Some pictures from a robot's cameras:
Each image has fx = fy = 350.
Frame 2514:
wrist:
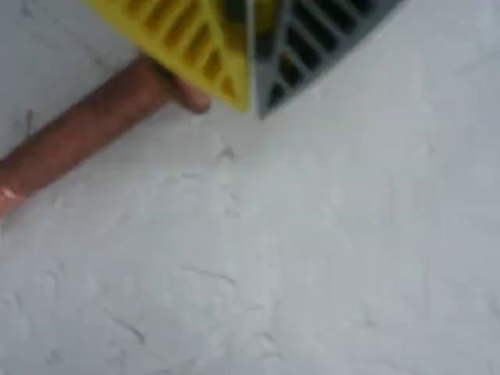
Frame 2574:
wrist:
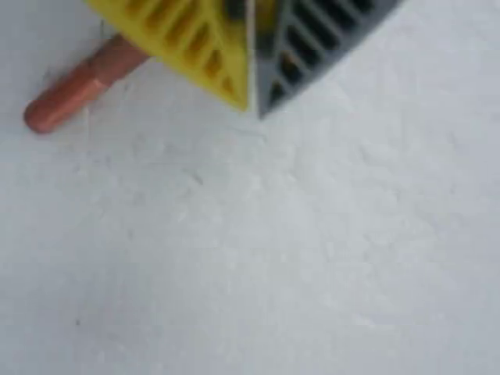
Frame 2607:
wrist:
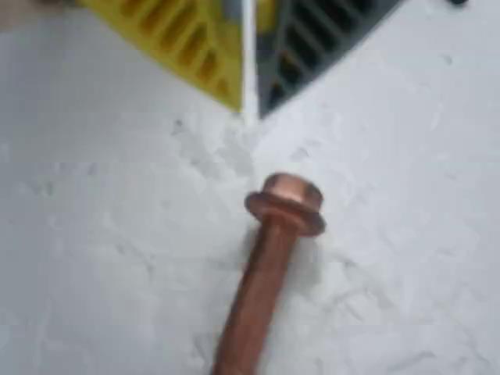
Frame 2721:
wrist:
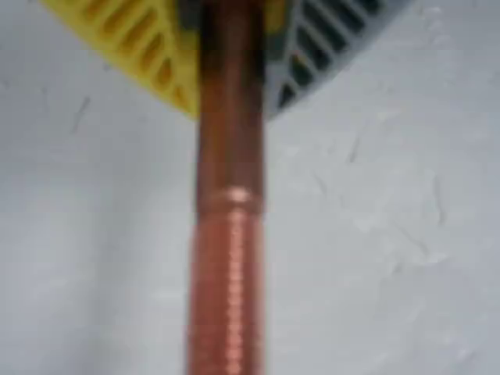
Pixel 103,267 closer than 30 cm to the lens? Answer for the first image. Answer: Yep.
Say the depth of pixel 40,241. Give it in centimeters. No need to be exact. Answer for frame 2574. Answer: 17 cm.
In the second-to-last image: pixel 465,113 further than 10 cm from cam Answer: Yep.
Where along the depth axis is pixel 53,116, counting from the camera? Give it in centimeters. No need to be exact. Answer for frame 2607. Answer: 18 cm.
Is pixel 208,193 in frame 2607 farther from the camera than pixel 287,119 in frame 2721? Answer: Yep.
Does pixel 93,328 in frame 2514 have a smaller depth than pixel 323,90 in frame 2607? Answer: Yep.
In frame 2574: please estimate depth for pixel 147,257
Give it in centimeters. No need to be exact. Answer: 17 cm.
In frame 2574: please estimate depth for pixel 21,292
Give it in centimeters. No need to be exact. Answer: 17 cm.
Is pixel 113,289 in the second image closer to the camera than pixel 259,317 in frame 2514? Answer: Nope.
